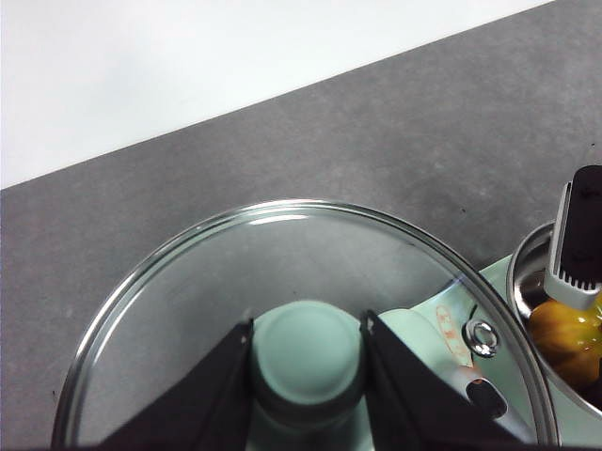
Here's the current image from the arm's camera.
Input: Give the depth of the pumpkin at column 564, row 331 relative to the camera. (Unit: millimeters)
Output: I'd estimate 269 millimeters.
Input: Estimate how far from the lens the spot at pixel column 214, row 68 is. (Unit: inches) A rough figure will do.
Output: Maybe 21 inches.
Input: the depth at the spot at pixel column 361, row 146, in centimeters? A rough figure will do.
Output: The spot at pixel column 361, row 146 sits about 56 centimeters away.
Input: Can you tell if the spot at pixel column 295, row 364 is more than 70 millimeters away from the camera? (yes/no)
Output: Yes
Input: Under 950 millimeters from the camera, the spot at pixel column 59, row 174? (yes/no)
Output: Yes
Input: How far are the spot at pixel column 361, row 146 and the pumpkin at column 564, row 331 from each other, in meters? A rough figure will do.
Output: 0.35 meters
